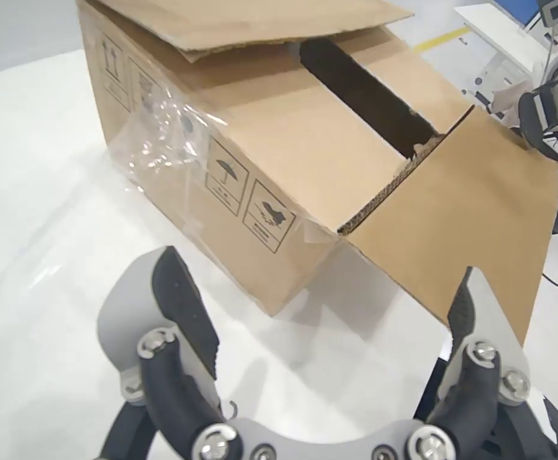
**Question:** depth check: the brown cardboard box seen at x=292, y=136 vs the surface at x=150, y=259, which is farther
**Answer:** the brown cardboard box seen at x=292, y=136

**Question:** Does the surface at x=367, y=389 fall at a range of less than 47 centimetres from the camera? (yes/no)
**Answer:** yes

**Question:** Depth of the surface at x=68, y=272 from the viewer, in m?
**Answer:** roughly 0.268 metres

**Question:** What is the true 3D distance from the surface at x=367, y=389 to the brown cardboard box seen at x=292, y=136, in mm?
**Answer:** roughly 250 millimetres

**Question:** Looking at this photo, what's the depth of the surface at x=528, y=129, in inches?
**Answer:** roughly 10.8 inches

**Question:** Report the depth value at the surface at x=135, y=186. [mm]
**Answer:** roughly 329 millimetres

